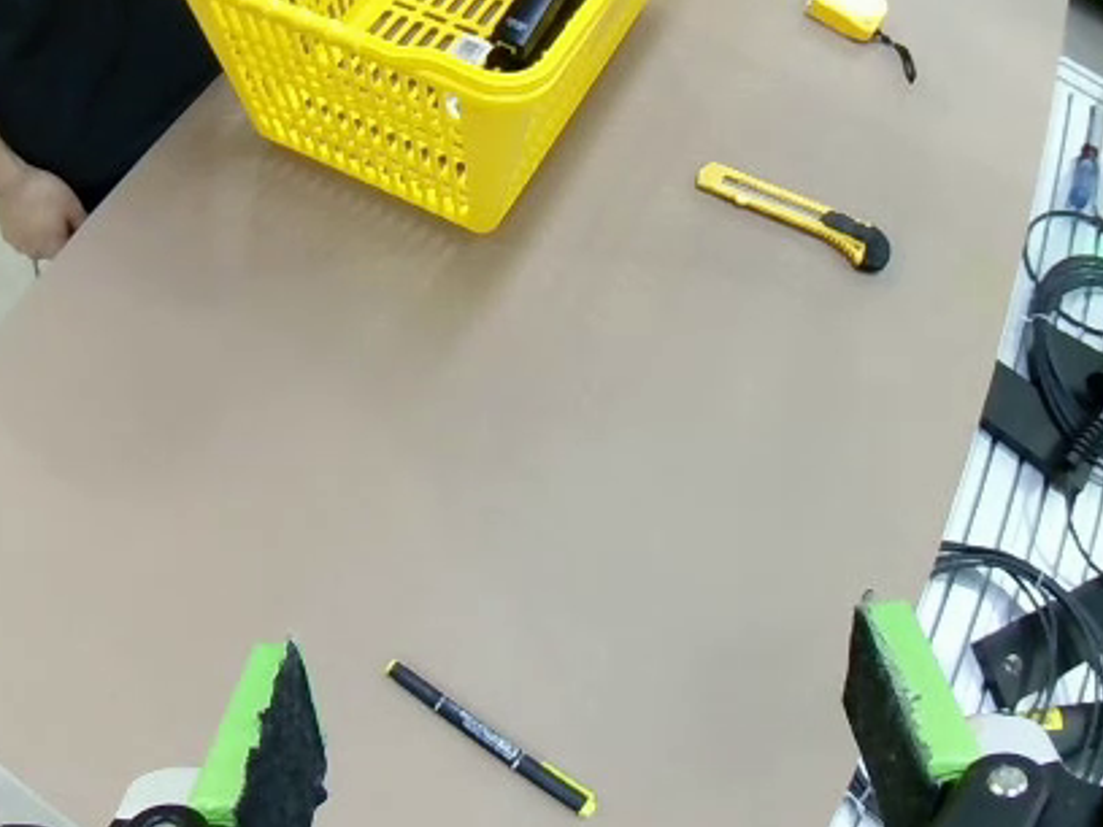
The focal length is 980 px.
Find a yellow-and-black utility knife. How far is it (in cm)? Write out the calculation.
Pixel: (855, 239)
Edge pixels: (706, 165), (889, 258)
Span in the image = sqrt((889 - 706)^2 + (258 - 165)^2) = 205 px
Physical span: about 14.4 cm
Depth = focal length * physical span / span in the image = 980 * 14.4 / 205 = 68.8 cm
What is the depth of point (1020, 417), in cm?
75.1
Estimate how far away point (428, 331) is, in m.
0.606
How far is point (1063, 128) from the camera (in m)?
0.929
